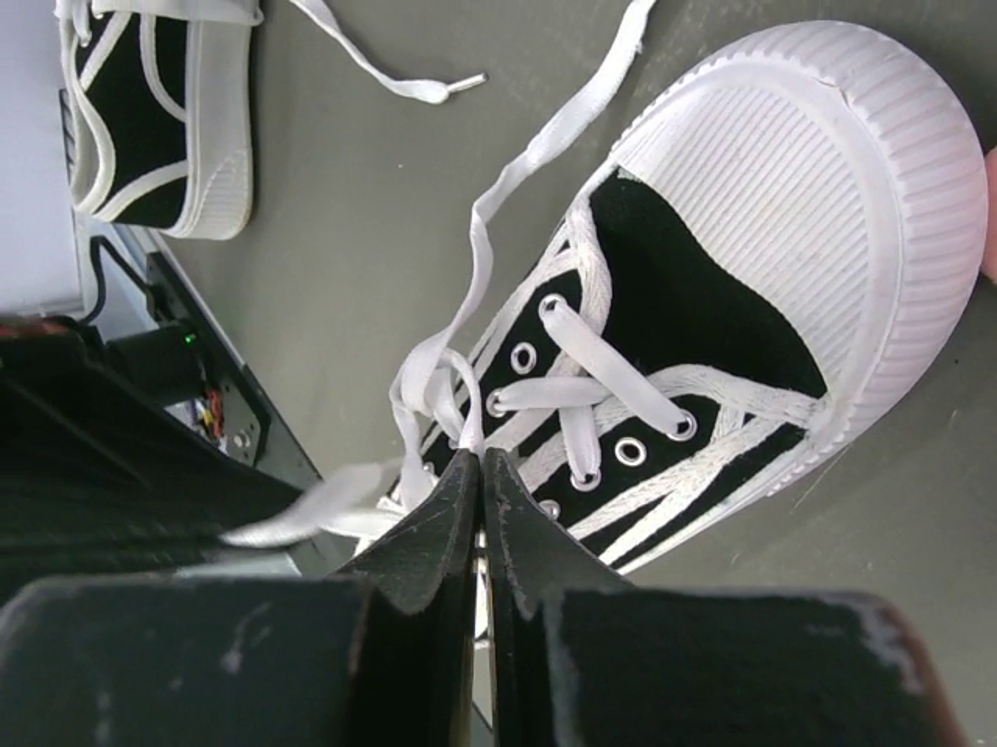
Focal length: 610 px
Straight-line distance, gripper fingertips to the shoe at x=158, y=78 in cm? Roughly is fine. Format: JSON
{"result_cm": 27}
